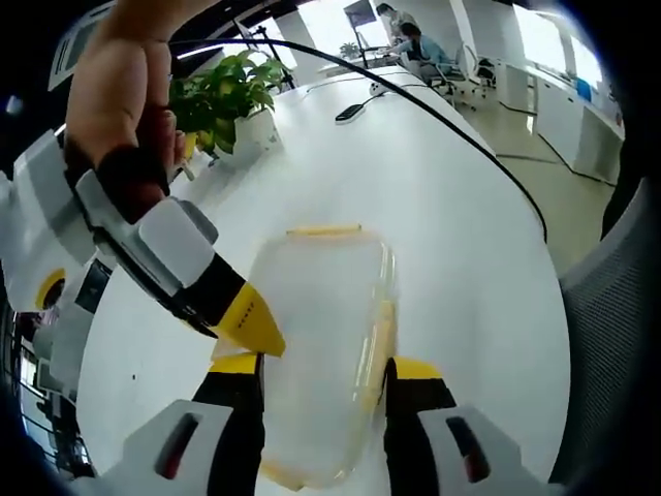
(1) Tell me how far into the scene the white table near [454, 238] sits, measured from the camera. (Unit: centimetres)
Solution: Maybe 20.7 cm.
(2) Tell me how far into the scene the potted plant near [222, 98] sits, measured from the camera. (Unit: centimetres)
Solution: Maybe 35.3 cm.
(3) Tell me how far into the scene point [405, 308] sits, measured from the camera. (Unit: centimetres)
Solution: Maybe 18.6 cm.
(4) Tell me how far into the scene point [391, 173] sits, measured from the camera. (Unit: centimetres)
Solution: Maybe 30.5 cm.
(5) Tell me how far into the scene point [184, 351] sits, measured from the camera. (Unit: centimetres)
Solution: Maybe 23.5 cm.
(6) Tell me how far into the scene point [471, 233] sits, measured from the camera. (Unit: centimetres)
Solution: Maybe 20.3 cm.
